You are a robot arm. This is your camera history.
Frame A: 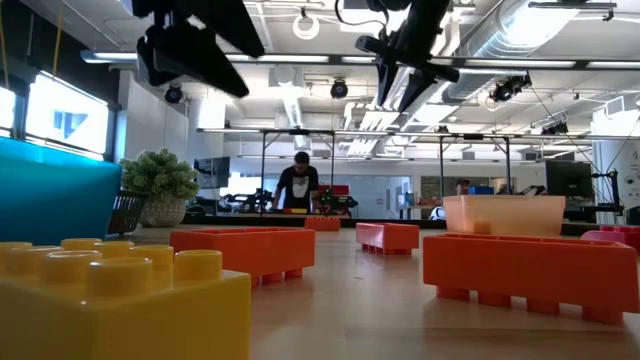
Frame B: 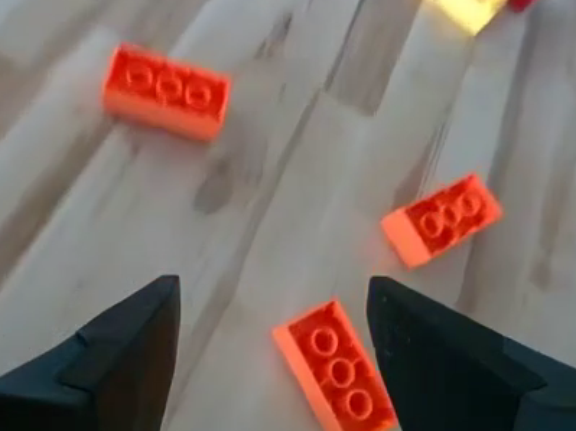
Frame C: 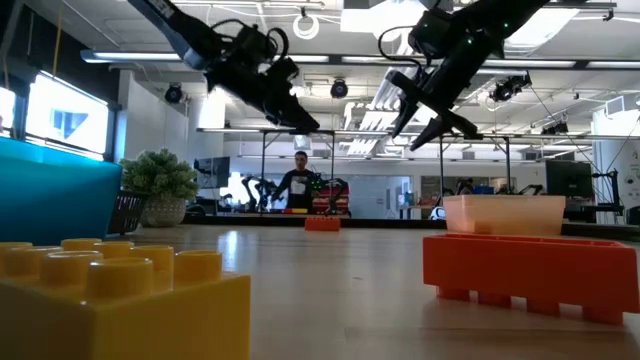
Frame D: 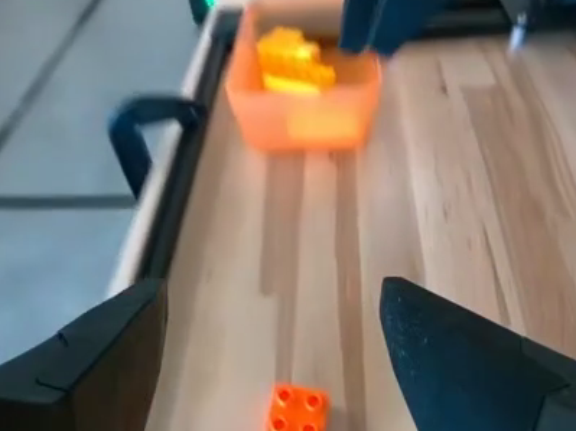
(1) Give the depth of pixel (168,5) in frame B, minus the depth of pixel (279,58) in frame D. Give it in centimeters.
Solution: -18.7 centimeters
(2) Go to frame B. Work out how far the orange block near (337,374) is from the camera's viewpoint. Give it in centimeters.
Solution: 22.5 centimeters
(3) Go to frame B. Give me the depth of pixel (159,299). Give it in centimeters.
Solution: 8.8 centimeters
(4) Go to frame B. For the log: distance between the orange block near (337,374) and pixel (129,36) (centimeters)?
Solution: 22.1 centimeters
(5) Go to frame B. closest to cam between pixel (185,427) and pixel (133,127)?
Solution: Pixel (185,427)
